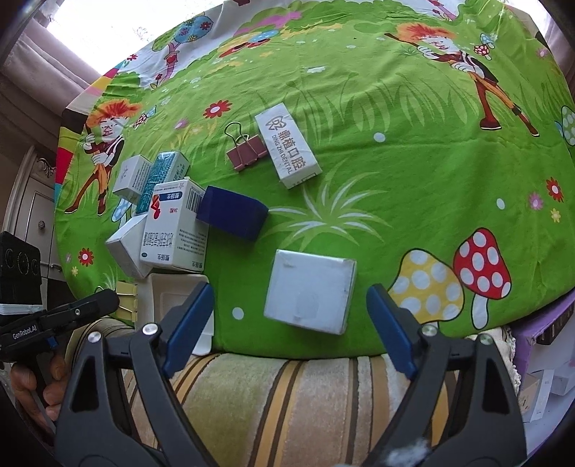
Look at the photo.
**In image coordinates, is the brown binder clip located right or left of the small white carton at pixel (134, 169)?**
right

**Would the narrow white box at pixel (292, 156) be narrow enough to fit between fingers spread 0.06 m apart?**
yes

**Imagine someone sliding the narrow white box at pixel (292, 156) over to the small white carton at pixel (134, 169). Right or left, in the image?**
left

